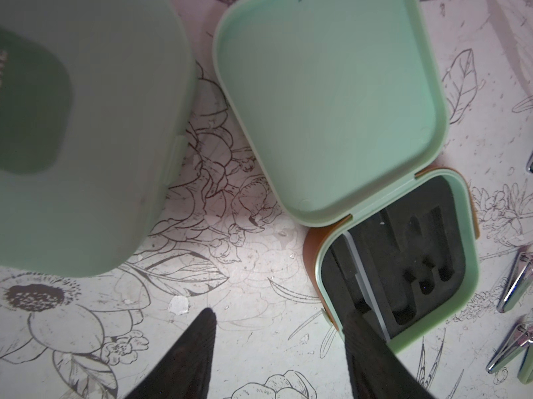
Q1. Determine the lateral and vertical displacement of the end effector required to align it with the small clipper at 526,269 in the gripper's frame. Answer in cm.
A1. It's 20.8 centimeters right and 5.0 centimeters down.

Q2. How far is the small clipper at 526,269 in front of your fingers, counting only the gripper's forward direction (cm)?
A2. Approximately 8.0 centimeters.

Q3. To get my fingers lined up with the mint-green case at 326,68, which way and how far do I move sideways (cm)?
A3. Something like 2.4 centimeters right.

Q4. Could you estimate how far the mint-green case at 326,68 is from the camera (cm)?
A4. About 11.7 centimeters.

